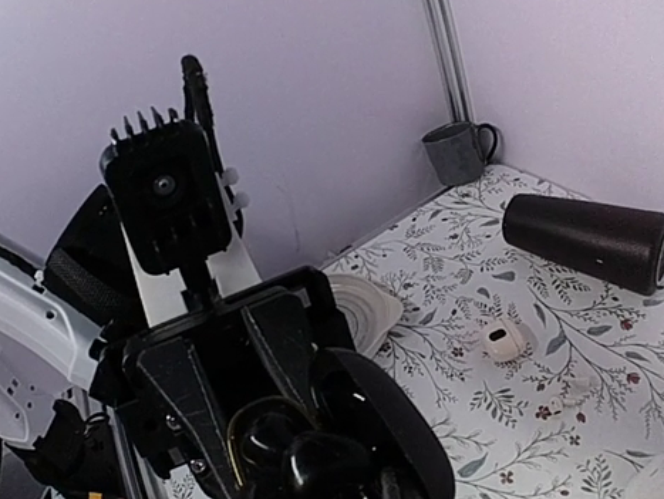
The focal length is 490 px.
Which one is farther, camera-wise: the spot at pixel 459,226 or the spot at pixel 629,191?

spot at pixel 459,226

Could you figure out which of the spot at pixel 202,115 and the spot at pixel 377,306 is farther away?

spot at pixel 377,306

distance camera the spot at pixel 37,329
In centimeters, please. A rough figure will do. Leave out the unit.

26

Is the spot at pixel 60,478 less than 24 centimeters away from where the picture was taken? (yes/no)

No.

Tell me the distance from the camera to the spot at pixel 569,319. In centimeters, please. A rough figure will do. Leave out the unit.

51

In three-dimensional space, how far apart are the spot at pixel 37,329 and the spot at pixel 569,319 in centimeters? A rough figure will do. Leave out the unit.

52

How far is the spot at pixel 60,478 away from the spot at pixel 377,306 in centimeters? A rough figure will do. Leave out the unit.

43

